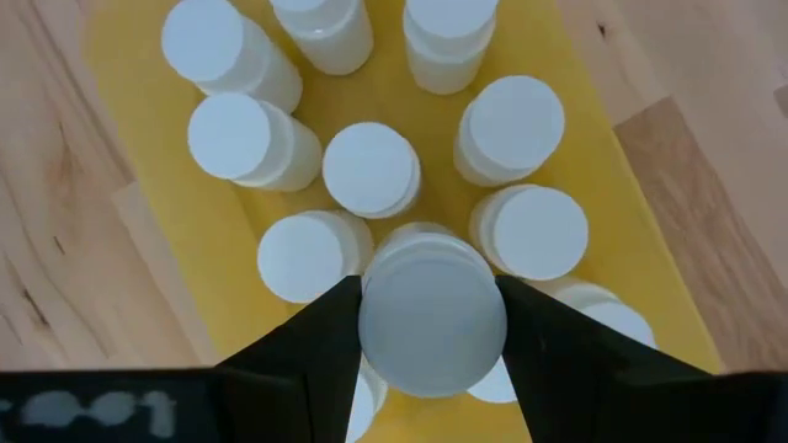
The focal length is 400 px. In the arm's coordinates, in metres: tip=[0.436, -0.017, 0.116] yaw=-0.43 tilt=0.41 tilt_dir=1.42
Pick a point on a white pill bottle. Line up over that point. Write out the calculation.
White pill bottle: pixel (430, 321)
Going straight down, the gripper lands at: (433, 295)
Offset right in the picture ≈ 0.000 m
Offset up in the picture ≈ -0.004 m
Picture right, in the arm's axes = (cos(yaw), sin(yaw)) = (cos(-0.43), sin(-0.43)) = (0.909, -0.417)
Picture up, in the arm's axes = (-sin(yaw), cos(yaw)) = (0.417, 0.909)
Move = offset right × picture right + offset up × picture up = 0.000 × (0.909, -0.417) + (-0.004) × (0.417, 0.909) = (-0.002, -0.004) m
Goal = tip + move = (0.436, -0.017) + (-0.002, -0.004) = (0.434, -0.021) m
Length of the move = √((-0.002)² + (-0.004)²) = 0.004 m
Lined up before the move (within 0.02 m)? 0.004 < 0.02, so yes
